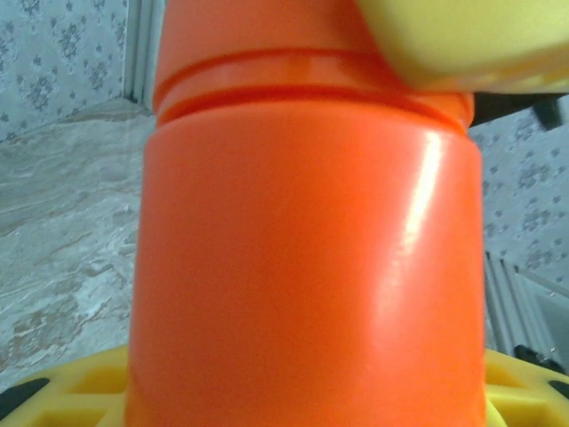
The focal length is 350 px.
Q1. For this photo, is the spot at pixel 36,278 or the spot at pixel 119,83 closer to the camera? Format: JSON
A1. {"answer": "spot at pixel 36,278"}

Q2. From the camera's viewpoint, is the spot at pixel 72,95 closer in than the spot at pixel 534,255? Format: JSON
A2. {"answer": true}

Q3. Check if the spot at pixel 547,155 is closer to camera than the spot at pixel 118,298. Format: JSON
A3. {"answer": false}

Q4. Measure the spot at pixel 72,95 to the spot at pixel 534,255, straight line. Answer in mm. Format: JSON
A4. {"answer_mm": 846}

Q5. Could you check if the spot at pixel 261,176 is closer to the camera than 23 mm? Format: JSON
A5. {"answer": false}

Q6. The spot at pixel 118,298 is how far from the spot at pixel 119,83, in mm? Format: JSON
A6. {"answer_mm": 469}

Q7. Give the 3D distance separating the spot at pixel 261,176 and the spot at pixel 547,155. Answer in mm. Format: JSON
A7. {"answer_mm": 653}

